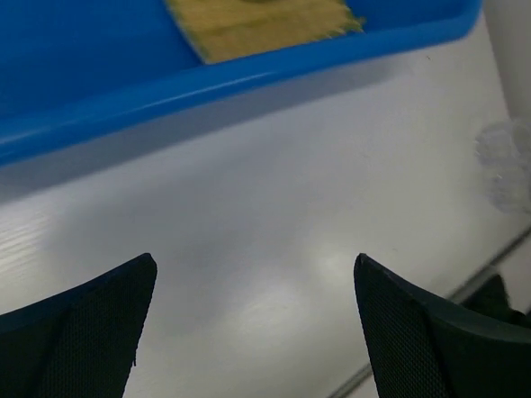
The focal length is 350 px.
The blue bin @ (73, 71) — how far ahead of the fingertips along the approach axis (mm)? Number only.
193
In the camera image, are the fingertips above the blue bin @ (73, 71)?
no
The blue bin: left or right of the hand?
left
